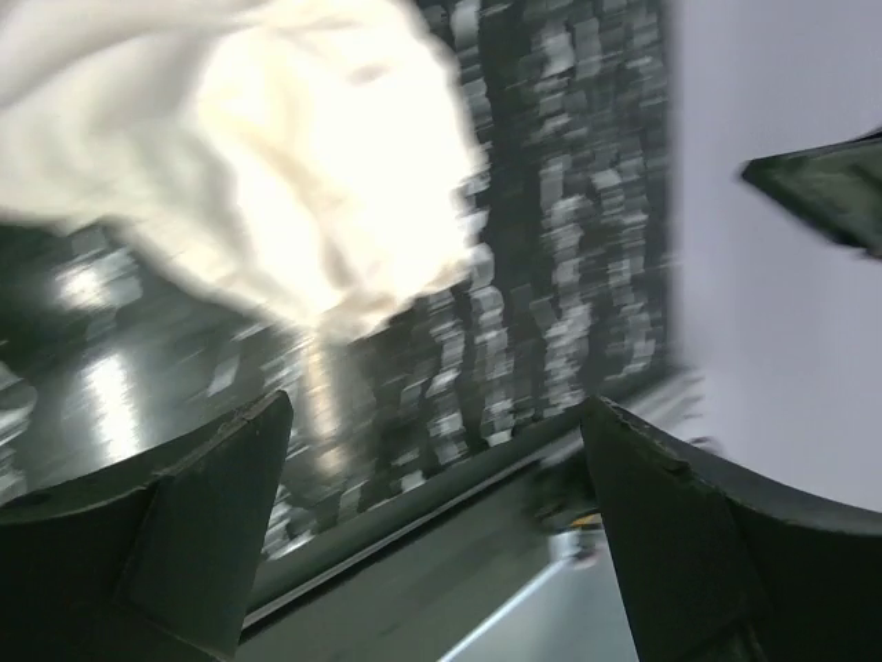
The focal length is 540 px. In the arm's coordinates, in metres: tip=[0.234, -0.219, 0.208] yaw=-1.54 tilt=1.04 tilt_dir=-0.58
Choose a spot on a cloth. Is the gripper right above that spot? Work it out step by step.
Cloth: at (280, 151)
Where the gripper would land: (184, 346)
Offset right in the picture ≈ 0.021 m
Offset up in the picture ≈ 0.095 m
Picture right, in the arm's axes = (cos(yaw), sin(yaw)) = (cos(-1.54), sin(-1.54)) = (0.031, -1.000)
Picture up, in the arm's axes = (-sin(yaw), cos(yaw)) = (1.000, 0.031)
Move = offset right * picture right + offset up * picture up = 0.021 * (0.031, -1.000) + 0.095 * (1.000, 0.031) = (0.096, -0.018) m
Target = tip + move = (0.234, -0.219) + (0.096, -0.018) = (0.330, -0.237) m
Length of the move = sqrt(0.096^2 + (-0.018)^2) = 0.098 m
Lined up (within 0.02 m)? 0.098 >= 0.02, so no
